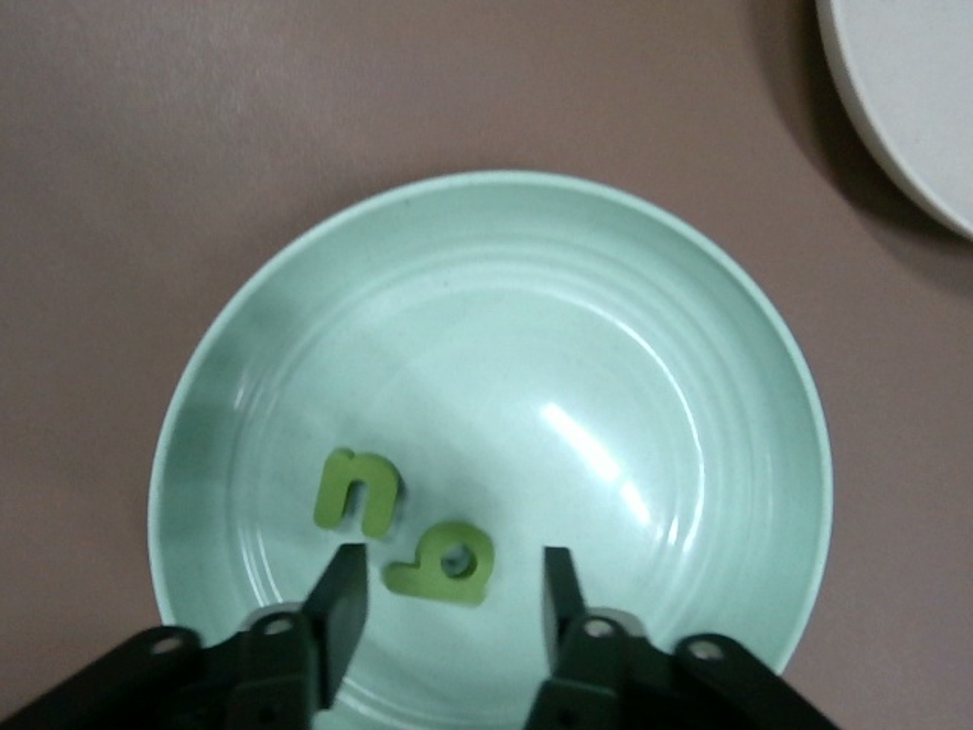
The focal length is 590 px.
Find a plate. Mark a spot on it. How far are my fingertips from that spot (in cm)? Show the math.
Where the fingertips would meet: pixel (454, 594), depth: about 16.4 cm
Plate: pixel (569, 373), depth: about 19.2 cm
Forward = object depth - fingertip depth = 19.2 - 16.4 = 2.8 cm
Right of the fingertips: about 3.6 cm
Down from the fingertips: about -6.2 cm
Distance = sqrt(forward^2 + right^2 + down^2) = sqrt(2.8^2 + 3.6^2 + (-6.2)^2) = 7.7 cm
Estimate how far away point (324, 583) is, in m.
0.139
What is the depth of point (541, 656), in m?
0.200
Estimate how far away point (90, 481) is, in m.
0.178
